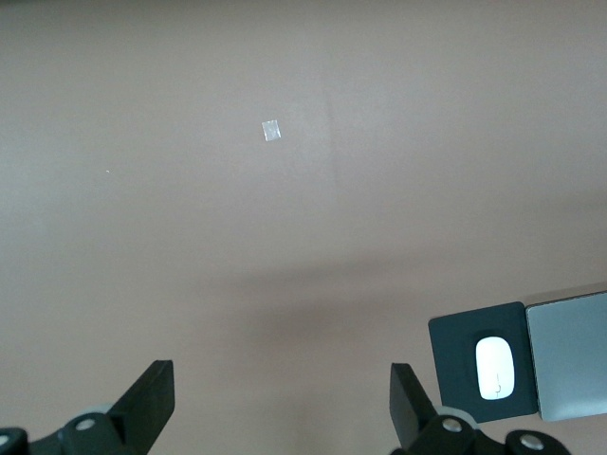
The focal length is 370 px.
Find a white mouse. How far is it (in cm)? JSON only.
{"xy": [494, 354], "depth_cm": 61.7}
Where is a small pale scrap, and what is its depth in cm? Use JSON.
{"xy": [270, 127], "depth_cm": 59.0}
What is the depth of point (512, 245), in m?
0.604
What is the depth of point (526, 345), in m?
0.622
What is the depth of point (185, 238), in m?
0.617
